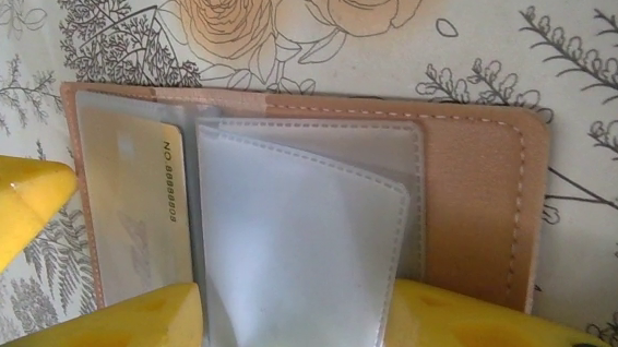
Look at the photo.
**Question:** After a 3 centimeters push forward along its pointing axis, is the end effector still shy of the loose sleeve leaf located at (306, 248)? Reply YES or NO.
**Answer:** NO

